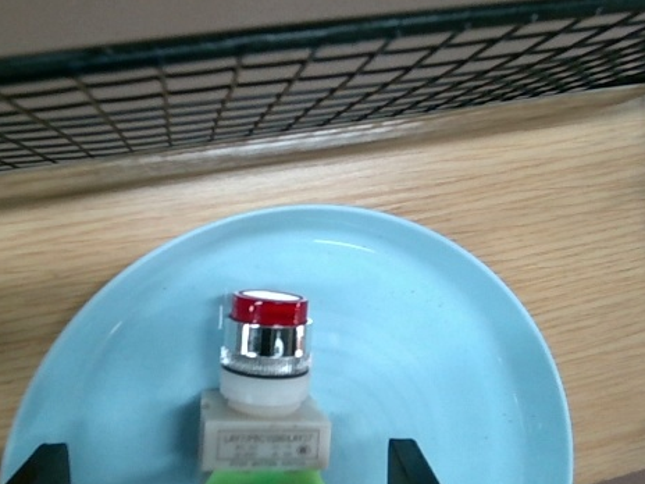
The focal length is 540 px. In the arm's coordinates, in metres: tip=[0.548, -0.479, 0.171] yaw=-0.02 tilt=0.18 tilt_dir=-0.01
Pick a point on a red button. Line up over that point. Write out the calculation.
Red button: at (263, 434)
Spot straight below the gripper: (231, 453)
Gap right in the image ≈ 0.008 m
Gap up in the image ≈ 0.008 m
Image right, in the arm's axes = (cos(yaw), sin(yaw)) = (cos(-0.02), sin(-0.02)) = (1.000, -0.020)
Image up, in the arm's axes = (-sin(yaw), cos(yaw)) = (0.020, 1.000)
Move = gap right × image right + gap up × image up = 0.008 × (1.000, -0.020) + 0.008 × (0.020, 1.000) = (0.008, 0.008) m
Target = tip + move = (0.548, -0.479) + (0.008, 0.008) = (0.556, -0.471) m
Length of the move = √(0.008² + 0.008²) = 0.011 m
Lined up already (within 0.02 m)? 0.011 < 0.02, so yes
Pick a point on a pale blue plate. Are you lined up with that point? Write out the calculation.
Pale blue plate: at (442, 370)
Spot straight below the gripper: (231, 453)
Gap right in the image ≈ 0.080 m
Gap up in the image ≈ 0.014 m
Image right, in the arm's axes = (cos(yaw), sin(yaw)) = (cos(-0.02), sin(-0.02)) = (1.000, -0.020)
Image up, in the arm's axes = (-sin(yaw), cos(yaw)) = (0.020, 1.000)
Move = gap right × image right + gap up × image up = 0.080 × (1.000, -0.020) + 0.014 × (0.020, 1.000) = (0.080, 0.012) m
Target = tip + move = (0.548, -0.479) + (0.080, 0.012) = (0.628, -0.467) m
Length of the move = √(0.080² + 0.012²) = 0.081 m
Lined up (within 0.02 m)? 0.081 ≥ 0.02, so no
